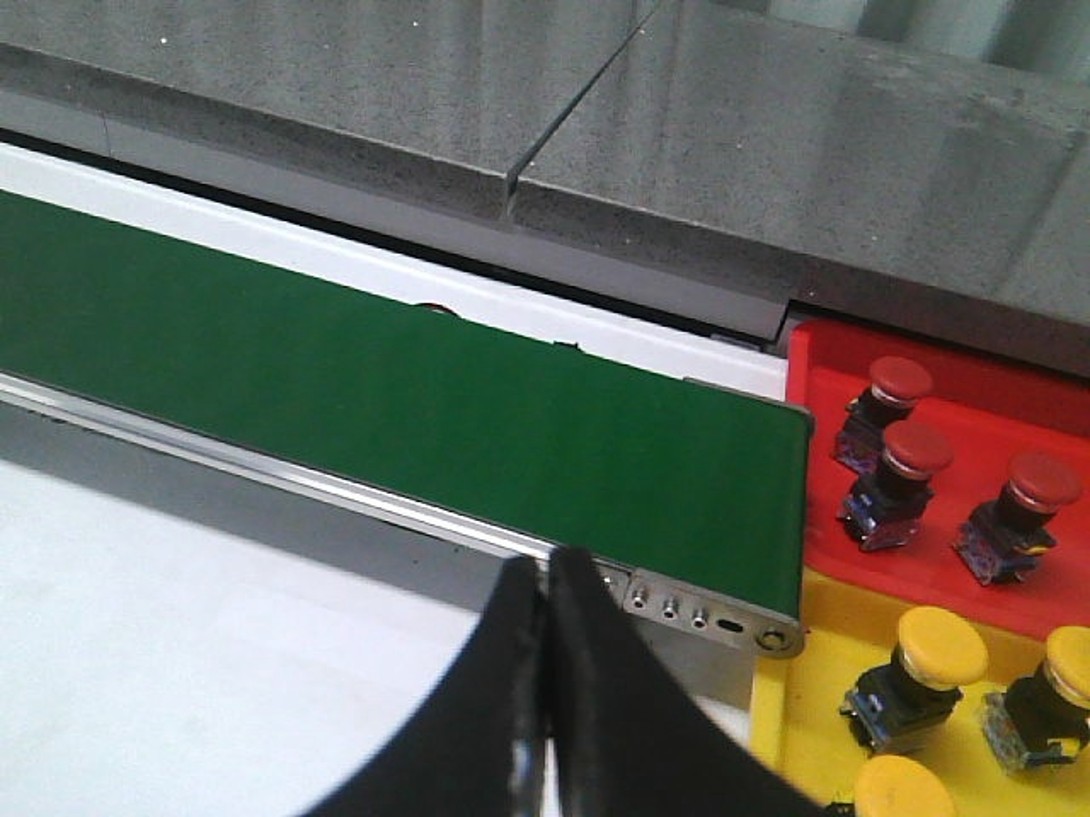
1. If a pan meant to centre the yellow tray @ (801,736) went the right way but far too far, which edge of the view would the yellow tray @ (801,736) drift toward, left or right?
left
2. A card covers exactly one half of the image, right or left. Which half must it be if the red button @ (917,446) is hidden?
right
